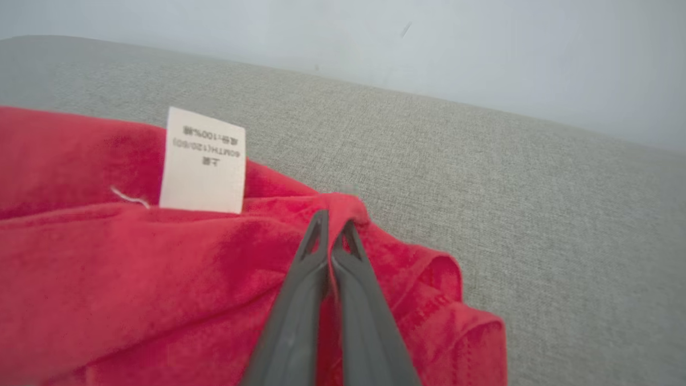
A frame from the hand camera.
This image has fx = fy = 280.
- Of the surface at <409, 45> and the surface at <435, 164>, which has the smaller depth?
- Checking the surface at <409, 45> against the surface at <435, 164>, the one with less depth is the surface at <435, 164>.
- By how much does the camera's distance to the surface at <478, 153> exceed its distance to the surface at <613, 356>, in centimeters?
- Behind the surface at <613, 356>, at a greater camera distance, sits the surface at <478, 153>, by 7.5 centimeters.
- Depth check: which is nearer the camera, the surface at <652, 235> or the surface at <155, 109>?
- From the camera's viewpoint, the closer of the surface at <652, 235> and the surface at <155, 109> is the surface at <652, 235>.
- What distance is the surface at <538, 193> from the camera at, in centimeters?
- The camera sees the surface at <538, 193> at a depth of 14.6 centimeters.
- What's the straight distance from the surface at <409, 45> over to the surface at <435, 164>, in centimeters?
- Going straight from the surface at <409, 45> to the surface at <435, 164> covers 25.7 centimeters.
